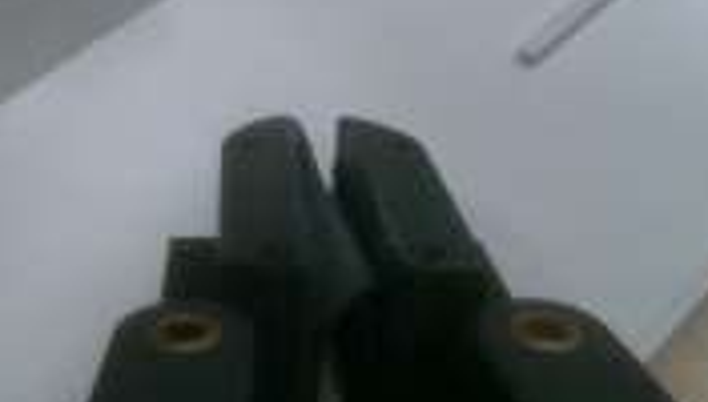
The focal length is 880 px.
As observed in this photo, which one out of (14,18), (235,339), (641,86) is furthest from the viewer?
(641,86)

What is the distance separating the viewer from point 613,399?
6.5cm

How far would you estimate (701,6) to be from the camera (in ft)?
0.465

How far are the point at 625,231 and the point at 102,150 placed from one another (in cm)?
7.1

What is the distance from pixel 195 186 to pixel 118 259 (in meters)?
0.014

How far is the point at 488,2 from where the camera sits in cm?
13.7

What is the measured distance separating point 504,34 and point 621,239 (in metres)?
0.035

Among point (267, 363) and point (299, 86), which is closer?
point (267, 363)

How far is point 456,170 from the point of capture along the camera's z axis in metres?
0.122

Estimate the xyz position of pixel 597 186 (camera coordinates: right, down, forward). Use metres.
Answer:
(0.032, -0.002, 0.124)

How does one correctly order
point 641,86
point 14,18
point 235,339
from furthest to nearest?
point 641,86, point 14,18, point 235,339

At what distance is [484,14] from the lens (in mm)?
136

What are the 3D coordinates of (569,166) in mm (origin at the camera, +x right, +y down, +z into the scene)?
(29, -5, 125)

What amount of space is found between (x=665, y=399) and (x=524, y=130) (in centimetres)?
6.6

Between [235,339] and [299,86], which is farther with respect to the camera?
[299,86]

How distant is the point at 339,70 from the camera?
0.128 m

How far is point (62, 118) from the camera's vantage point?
0.118 metres

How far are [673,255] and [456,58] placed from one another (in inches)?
1.56

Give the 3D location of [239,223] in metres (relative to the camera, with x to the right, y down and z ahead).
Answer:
(-0.011, 0.002, 0.079)

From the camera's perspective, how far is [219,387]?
0.063 metres

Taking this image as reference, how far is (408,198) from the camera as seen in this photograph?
0.085 m

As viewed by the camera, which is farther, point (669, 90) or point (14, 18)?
point (669, 90)

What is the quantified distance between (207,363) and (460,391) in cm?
2.2
